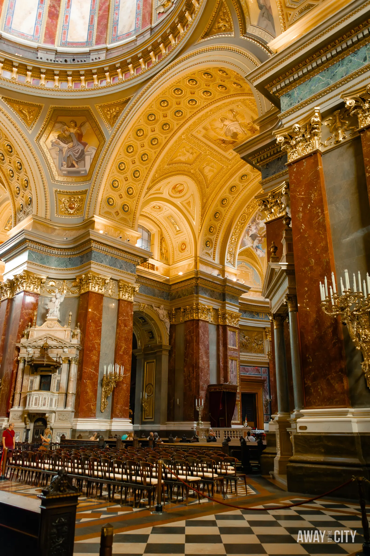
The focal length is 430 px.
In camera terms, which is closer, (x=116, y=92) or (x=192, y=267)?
(x=116, y=92)

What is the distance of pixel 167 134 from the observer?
18.5 meters

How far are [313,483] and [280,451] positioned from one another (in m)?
2.74

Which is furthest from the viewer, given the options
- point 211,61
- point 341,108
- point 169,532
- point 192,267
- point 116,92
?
point 192,267

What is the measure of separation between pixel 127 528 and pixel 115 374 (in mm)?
11535

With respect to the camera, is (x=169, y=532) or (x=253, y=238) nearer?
(x=169, y=532)

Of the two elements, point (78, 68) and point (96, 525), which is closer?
point (96, 525)

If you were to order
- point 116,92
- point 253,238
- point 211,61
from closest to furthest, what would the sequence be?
point 211,61 → point 116,92 → point 253,238

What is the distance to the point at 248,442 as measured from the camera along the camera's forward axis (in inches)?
592

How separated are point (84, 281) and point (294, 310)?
1032 centimetres

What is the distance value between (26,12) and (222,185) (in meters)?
11.5

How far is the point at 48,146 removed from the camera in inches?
725

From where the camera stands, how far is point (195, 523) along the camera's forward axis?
5117 millimetres

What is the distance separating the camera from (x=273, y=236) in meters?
11.0

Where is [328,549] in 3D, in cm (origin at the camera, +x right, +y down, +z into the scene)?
(137, 258, 406)

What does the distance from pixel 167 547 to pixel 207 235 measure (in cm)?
1855

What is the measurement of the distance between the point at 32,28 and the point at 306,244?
17.0 metres

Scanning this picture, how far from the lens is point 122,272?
704 inches

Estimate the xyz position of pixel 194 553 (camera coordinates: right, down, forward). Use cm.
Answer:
(9, 254, 394)

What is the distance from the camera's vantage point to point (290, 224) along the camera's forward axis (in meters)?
9.67

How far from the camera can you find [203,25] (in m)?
14.1

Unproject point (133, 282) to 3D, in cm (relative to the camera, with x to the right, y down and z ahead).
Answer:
(-220, 17, 1819)

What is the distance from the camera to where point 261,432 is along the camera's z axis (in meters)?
22.1
